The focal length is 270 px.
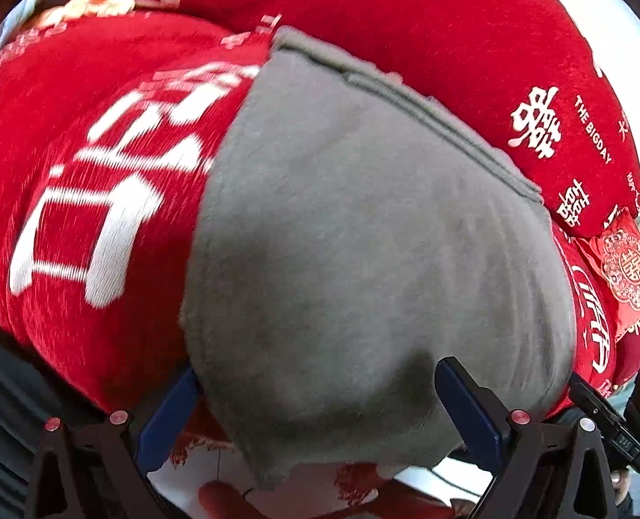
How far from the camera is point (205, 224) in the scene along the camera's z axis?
0.097 meters

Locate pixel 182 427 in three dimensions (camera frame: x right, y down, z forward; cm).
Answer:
(-5.1, 6.0, 7.7)

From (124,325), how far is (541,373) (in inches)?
11.12

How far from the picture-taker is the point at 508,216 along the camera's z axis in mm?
214

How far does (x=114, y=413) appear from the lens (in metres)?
0.059

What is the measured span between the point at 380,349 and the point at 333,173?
0.084 meters

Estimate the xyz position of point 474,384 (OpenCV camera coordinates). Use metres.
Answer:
(0.057, 0.045, 0.081)

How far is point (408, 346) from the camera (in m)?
0.115

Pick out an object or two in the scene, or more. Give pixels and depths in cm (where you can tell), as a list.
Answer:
- small red embroidered cushion (623,268)
- grey garment (361,242): 12.0 cm
- red bedspread (73,176)

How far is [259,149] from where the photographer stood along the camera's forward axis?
11.7 cm

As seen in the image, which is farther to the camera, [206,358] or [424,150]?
[424,150]

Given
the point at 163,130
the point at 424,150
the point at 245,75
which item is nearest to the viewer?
the point at 163,130

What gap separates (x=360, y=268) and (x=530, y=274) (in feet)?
0.586

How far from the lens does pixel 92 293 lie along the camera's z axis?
3.32 inches

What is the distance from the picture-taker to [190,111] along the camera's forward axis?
12.0cm

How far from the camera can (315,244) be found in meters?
0.110

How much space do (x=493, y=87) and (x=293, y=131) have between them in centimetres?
51.6

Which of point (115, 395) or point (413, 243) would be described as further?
point (413, 243)
